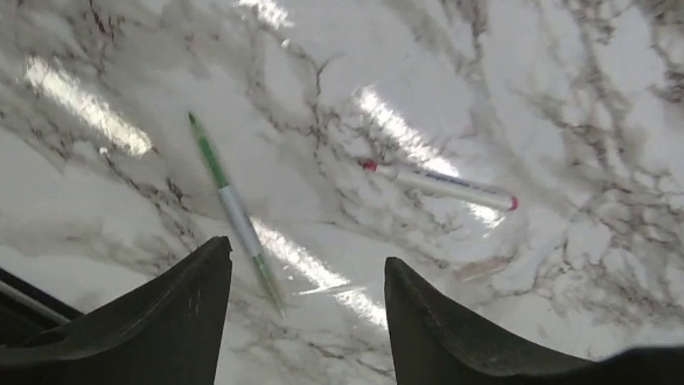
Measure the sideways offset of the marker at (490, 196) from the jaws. Right 4.8 in.
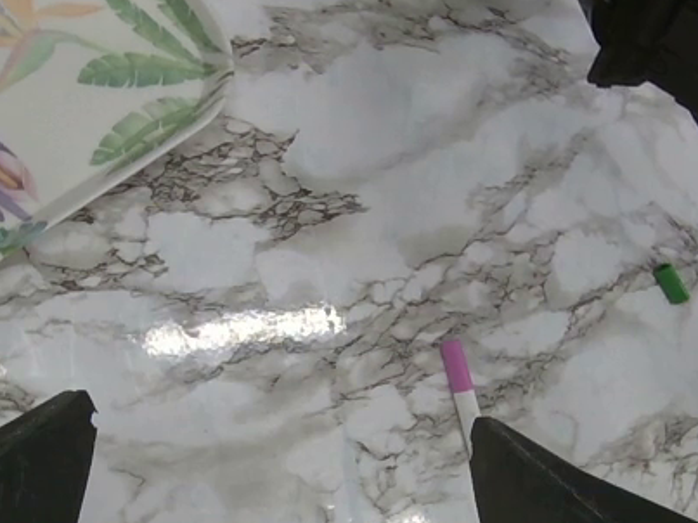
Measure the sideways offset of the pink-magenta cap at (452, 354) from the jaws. Right 3.6 in.
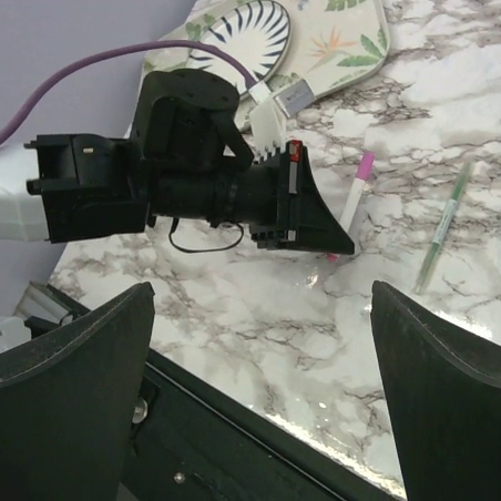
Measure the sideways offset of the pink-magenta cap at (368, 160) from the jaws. Right 4.2 in.
